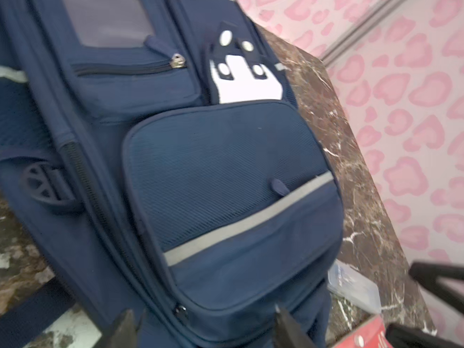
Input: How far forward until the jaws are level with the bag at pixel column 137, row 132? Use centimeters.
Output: 11.8 centimeters
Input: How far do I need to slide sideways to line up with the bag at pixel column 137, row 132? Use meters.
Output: left: 0.048 meters
